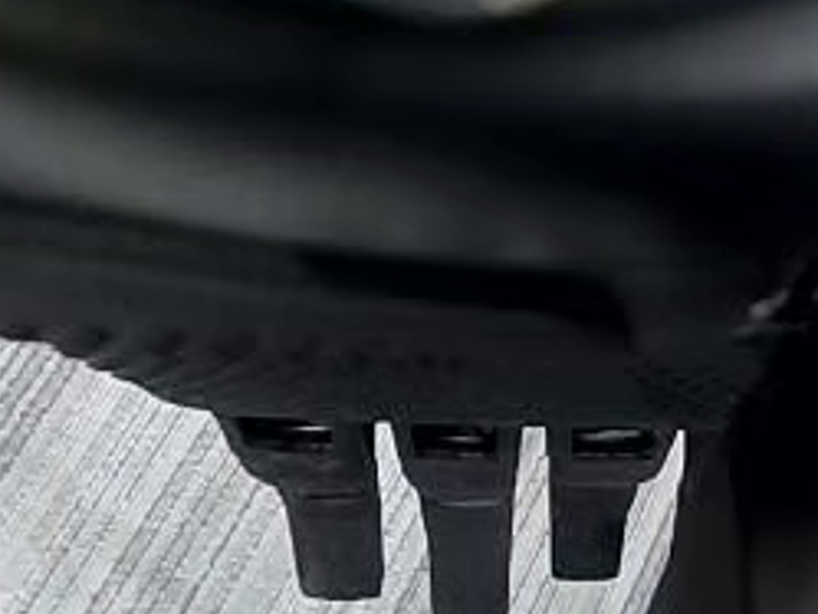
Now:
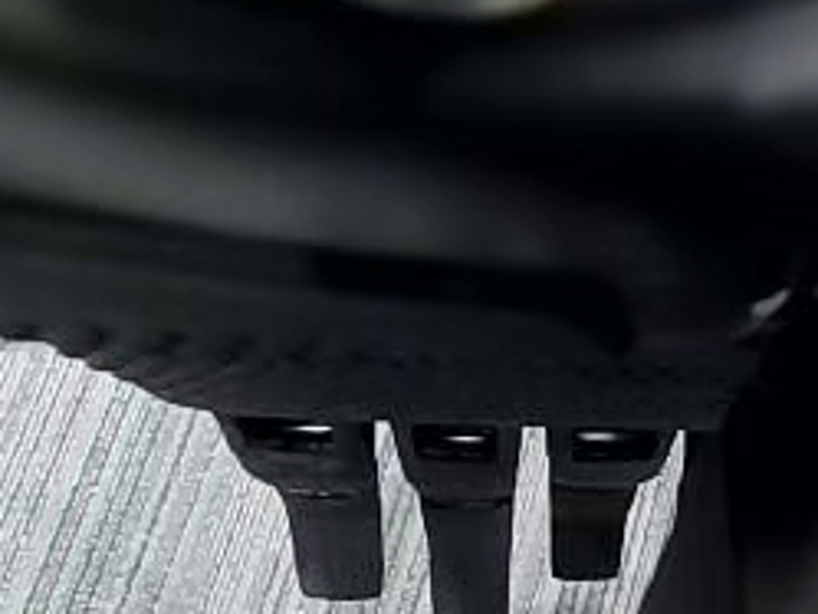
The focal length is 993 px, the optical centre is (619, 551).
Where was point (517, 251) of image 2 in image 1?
on the gripper
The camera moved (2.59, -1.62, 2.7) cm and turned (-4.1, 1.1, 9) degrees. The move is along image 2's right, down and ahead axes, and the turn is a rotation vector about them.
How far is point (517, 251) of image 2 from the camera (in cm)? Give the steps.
Same point in image 1: it moves with the camera, so can't triangulate
Estimated depth ≈ 6.0 cm
